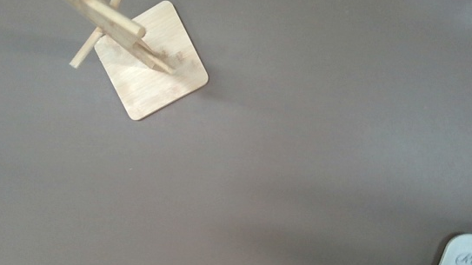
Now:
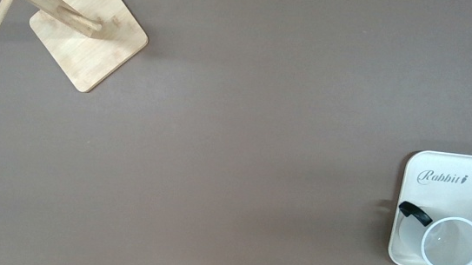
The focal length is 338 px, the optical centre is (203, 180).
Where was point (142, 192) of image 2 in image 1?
[176, 227]
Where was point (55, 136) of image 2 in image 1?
[98, 158]
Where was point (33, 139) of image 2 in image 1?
[76, 157]
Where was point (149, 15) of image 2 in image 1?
[214, 56]
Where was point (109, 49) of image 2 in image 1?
[168, 83]
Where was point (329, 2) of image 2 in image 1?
[394, 72]
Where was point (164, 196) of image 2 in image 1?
[197, 235]
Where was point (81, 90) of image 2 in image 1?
[132, 118]
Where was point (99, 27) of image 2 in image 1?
[165, 63]
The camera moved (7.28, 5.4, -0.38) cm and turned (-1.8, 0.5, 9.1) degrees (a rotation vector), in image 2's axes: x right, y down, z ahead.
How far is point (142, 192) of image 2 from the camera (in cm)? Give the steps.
Match in image 1: (176, 227)
Lens distortion: small
With the camera's turn undone = (176, 227) rotated by (1.8, -0.5, -9.1) degrees = (180, 220)
Parallax in x = 180 - 142 = 38 px
Pixels from centre = 180 - 203 = -23 px
Depth = (focal length × move right - pixels from centre × move ahead) / parallax = (338 × 7.28 - (-23) × (-0.38)) / 38 = (2460.64 - 8.74) / 38 = 2451.9 / 38 = 64.5 cm
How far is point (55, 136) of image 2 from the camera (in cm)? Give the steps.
Match in image 1: (98, 158)
Lens distortion: small
With the camera's turn undone = (98, 158) rotated by (1.8, -0.5, -9.1) degrees = (92, 164)
Parallax in x = 92 - 55 = 37 px
Pixels from centre = 92 - 203 = -111 px
Depth = (focal length × move right - pixels from centre × move ahead) / parallax = (338 × 7.28 - (-111) × (-0.38)) / 37 = (2460.64 - 42.18) / 37 = 2418.46 / 37 = 65.4 cm
